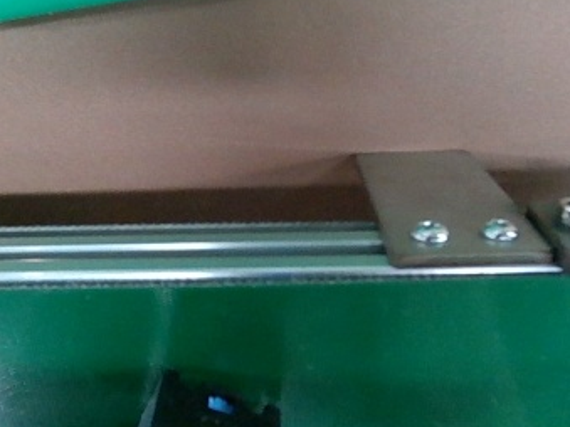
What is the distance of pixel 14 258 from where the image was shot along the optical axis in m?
0.15

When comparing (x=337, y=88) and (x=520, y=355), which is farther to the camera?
(x=337, y=88)

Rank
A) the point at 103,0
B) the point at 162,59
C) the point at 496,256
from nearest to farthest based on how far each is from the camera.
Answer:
the point at 496,256 < the point at 103,0 < the point at 162,59

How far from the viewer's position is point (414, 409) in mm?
150

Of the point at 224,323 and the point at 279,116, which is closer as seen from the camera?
the point at 224,323

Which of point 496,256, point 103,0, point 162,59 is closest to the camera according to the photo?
point 496,256

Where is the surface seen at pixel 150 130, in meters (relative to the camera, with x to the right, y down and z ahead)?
(-0.041, -0.025, 0.197)

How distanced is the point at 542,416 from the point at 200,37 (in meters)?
0.13

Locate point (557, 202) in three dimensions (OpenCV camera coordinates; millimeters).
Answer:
(62, -2, 152)

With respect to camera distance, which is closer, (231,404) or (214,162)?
(231,404)

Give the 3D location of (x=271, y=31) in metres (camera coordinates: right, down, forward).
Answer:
(-0.004, -0.051, 0.185)

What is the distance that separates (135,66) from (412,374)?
0.12m

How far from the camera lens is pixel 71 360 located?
0.14 meters

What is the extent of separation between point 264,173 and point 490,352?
0.292 feet

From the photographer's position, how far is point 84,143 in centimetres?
19.9

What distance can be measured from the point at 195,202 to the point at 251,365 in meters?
0.07

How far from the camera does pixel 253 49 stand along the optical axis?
187 millimetres

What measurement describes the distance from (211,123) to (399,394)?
3.79 inches

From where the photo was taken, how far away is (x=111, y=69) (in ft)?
0.62

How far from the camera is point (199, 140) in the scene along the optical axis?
7.79 inches

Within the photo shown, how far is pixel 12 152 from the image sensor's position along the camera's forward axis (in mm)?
200

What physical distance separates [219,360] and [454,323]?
5.2 centimetres

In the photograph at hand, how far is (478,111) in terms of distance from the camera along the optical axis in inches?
7.60
